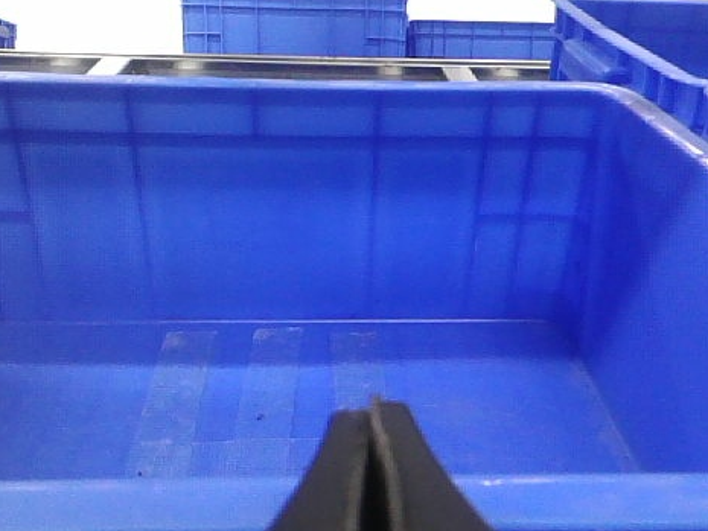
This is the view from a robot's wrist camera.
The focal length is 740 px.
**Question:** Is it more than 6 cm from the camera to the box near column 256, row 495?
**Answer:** yes

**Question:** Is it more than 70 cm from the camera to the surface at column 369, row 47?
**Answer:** yes

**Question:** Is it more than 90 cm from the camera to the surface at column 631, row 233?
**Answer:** no

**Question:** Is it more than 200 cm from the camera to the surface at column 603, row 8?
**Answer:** no

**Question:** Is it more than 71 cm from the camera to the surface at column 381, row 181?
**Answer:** no

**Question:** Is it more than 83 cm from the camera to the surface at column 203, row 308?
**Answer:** no

